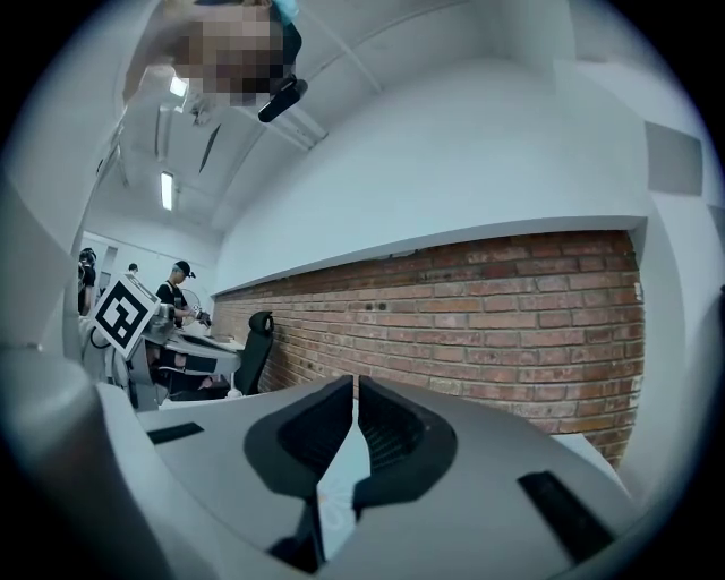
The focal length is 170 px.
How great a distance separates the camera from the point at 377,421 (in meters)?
0.083

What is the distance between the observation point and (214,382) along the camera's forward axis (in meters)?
0.659

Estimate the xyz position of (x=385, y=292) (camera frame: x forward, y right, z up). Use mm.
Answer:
(758, 115, -2)

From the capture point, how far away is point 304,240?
1009 millimetres

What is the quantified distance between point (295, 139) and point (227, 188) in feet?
6.341

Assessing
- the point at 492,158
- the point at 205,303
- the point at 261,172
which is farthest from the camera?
the point at 205,303

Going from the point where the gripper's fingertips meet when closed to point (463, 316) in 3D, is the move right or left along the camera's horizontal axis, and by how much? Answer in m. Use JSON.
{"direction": "right", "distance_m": 0.374}

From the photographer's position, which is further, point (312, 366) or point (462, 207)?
point (312, 366)

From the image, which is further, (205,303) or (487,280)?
(205,303)

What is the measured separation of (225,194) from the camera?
2.369 m

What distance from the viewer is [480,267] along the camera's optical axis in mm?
542

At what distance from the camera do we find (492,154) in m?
0.437

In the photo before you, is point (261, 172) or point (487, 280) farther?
point (261, 172)

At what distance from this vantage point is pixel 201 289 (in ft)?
9.976

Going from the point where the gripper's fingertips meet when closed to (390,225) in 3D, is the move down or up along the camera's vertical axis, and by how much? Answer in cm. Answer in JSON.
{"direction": "up", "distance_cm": 31.6}

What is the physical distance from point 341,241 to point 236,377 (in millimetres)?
1235

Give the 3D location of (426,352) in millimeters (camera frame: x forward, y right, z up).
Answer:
(598, 248, -227)

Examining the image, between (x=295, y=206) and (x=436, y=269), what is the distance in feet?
3.792

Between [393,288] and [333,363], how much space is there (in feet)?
1.608

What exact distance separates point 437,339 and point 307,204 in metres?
1.146

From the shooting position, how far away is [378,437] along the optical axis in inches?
3.17

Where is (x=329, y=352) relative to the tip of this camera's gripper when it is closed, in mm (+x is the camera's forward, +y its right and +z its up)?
(776, -159, -272)

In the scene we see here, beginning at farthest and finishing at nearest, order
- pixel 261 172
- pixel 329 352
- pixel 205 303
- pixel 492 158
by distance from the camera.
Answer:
pixel 205 303, pixel 261 172, pixel 329 352, pixel 492 158

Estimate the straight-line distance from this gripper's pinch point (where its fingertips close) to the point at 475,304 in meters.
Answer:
0.591

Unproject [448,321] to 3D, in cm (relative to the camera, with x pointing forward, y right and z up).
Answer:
(57.9, 32.0, -10.5)

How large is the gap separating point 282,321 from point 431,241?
1.132 m

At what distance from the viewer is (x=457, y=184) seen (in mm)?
509
